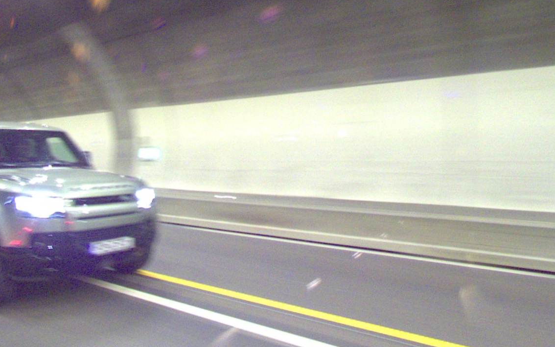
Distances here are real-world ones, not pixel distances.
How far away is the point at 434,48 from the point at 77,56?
13.1 m

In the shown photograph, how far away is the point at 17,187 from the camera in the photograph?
232 inches

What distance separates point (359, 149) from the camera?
43.9 ft

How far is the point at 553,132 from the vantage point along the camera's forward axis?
10889 millimetres

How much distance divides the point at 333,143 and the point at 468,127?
3.48 metres

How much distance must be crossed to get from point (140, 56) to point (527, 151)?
466 inches

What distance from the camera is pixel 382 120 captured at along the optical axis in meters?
12.9

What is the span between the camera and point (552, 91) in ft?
35.4

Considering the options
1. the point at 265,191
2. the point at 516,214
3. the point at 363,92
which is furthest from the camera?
the point at 265,191

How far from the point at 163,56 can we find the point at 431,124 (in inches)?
343

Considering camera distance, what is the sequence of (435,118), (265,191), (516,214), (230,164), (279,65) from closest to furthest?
(516,214) → (435,118) → (279,65) → (265,191) → (230,164)

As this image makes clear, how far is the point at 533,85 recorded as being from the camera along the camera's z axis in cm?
1091

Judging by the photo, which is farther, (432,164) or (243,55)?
(243,55)

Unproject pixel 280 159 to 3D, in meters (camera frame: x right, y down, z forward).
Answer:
(0.06, -0.40, 14.81)

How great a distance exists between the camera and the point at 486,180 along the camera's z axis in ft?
38.0

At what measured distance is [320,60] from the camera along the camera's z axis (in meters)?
13.2

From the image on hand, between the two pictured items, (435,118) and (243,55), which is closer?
(435,118)

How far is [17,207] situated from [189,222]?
400 centimetres

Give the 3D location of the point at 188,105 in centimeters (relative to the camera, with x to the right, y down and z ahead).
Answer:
(-309, -228, 1659)

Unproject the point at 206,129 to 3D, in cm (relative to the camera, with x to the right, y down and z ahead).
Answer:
(-242, -146, 1645)

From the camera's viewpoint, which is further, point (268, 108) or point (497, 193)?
point (268, 108)

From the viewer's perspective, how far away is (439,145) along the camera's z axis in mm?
12214

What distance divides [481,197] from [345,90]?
4185 mm
